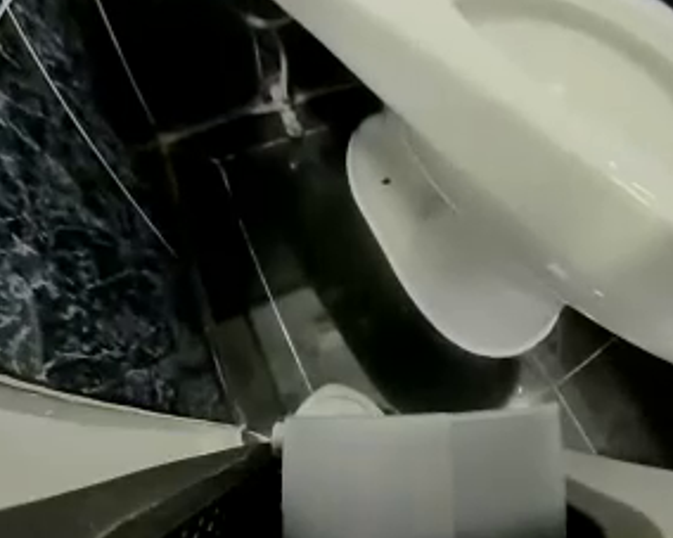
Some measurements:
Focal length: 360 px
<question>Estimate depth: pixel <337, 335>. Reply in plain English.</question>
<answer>About 494mm from the camera.</answer>
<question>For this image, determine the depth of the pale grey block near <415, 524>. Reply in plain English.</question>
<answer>I'd estimate 71mm.</answer>
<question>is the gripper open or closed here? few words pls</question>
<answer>can't tell from this view</answer>
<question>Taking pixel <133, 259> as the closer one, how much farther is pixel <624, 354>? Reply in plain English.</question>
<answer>162mm more distance.</answer>
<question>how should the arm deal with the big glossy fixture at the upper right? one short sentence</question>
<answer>Move slowly around it and avoid knocking its hard, smooth surface.</answer>
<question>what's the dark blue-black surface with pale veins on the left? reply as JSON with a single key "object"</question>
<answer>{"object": "marble-look tiling"}</answer>
